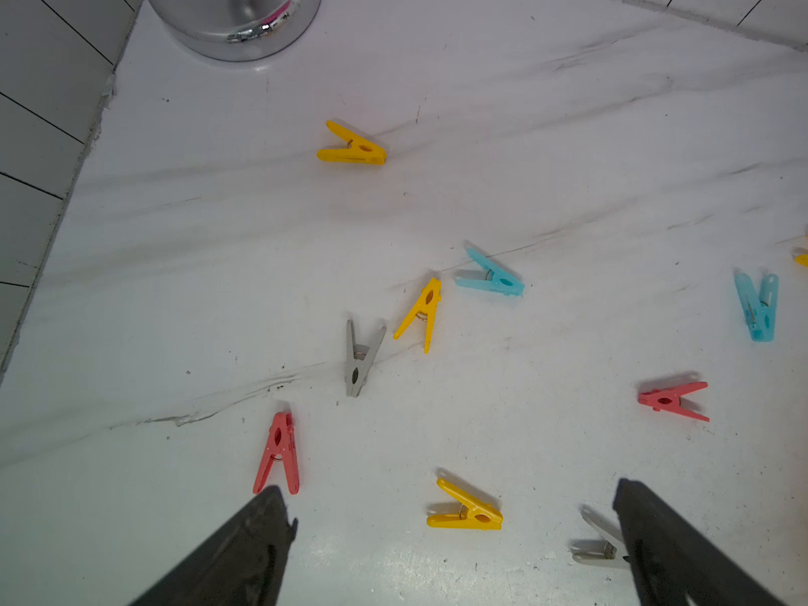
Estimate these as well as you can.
Q1. What move do the gripper fingers need, in their own frame, to reach the yellow clip at pixel (479, 516)?
[a] left by 0.03 m / up by 0.16 m / forward by 0.10 m [b] right by 0.03 m / up by 0.16 m / forward by 0.10 m [c] left by 0.03 m / down by 0.16 m / forward by 0.10 m [d] right by 0.03 m / down by 0.16 m / forward by 0.10 m
A1. d

Q2. How far forward along the approach axis does the yellow clothespin at pixel (361, 150) sit relative to the gripper's fingertips?
[a] 0.13 m [b] 0.25 m [c] 0.07 m
A2. b

Q3. how far is the hand from the grey clothespin at pixel (361, 354) at the finger tips
[a] 0.27 m [b] 0.19 m
A3. b

